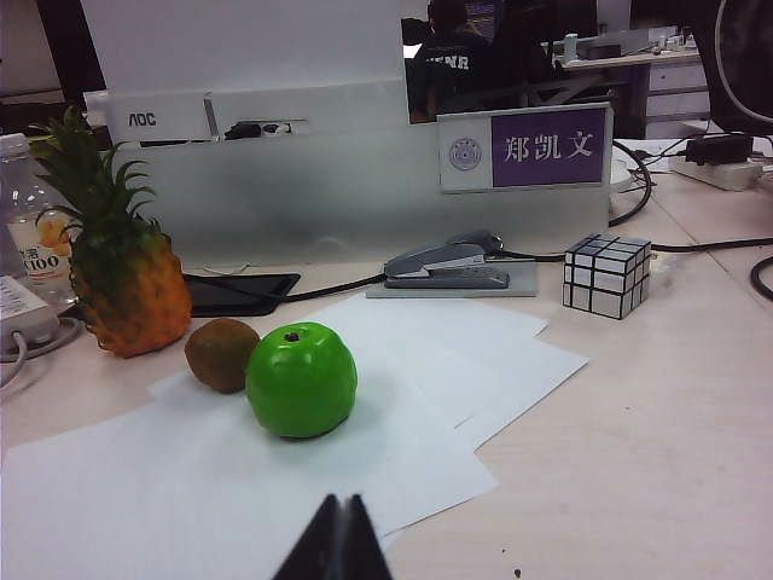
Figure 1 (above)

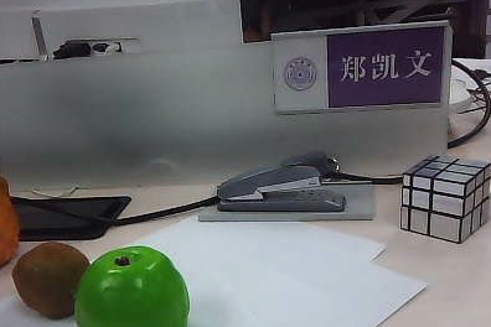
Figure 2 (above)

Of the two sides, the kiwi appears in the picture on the left.
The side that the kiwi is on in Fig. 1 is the left.
